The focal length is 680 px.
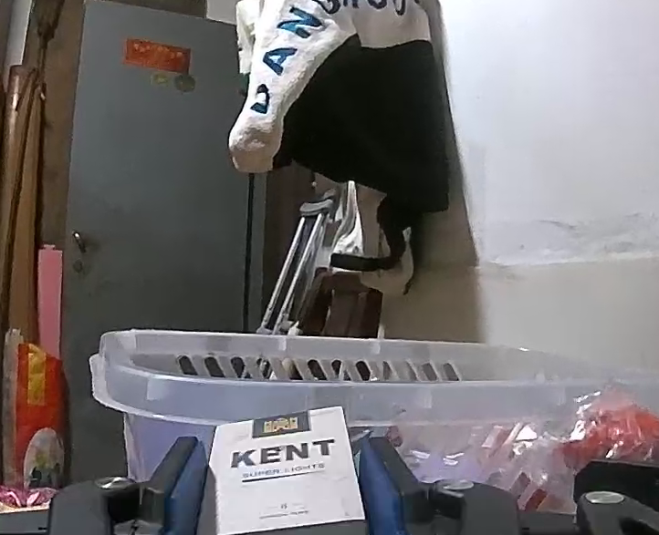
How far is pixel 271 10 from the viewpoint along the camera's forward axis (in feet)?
4.271

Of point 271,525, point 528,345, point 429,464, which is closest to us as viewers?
point 271,525

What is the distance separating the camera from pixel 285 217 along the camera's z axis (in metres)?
2.664

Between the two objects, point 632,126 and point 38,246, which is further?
point 38,246

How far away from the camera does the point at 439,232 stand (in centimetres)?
150.0

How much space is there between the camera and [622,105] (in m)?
1.006

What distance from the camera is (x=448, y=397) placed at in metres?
0.243

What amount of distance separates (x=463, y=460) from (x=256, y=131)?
1.074 m

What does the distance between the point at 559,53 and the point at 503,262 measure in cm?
41.5

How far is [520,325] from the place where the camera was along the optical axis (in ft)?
4.030

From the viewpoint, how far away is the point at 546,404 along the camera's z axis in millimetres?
250

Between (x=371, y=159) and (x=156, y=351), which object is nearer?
(x=156, y=351)

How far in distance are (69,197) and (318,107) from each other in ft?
5.180

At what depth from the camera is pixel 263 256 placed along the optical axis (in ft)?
9.502

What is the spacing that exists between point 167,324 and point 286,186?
2.412 feet

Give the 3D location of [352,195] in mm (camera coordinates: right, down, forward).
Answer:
(52, -159, 1498)

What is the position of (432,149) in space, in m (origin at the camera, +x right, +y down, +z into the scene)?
(0.222, -0.253, 1.440)

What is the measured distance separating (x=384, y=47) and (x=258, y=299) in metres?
1.572

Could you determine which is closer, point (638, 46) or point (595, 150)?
point (638, 46)

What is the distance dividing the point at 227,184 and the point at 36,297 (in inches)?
35.98

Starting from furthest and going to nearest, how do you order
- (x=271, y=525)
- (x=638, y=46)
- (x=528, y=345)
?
(x=528, y=345)
(x=638, y=46)
(x=271, y=525)

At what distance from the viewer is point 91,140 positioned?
8.412 ft

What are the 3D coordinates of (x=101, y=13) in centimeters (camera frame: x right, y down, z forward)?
(-93.6, -107.9, 259.9)
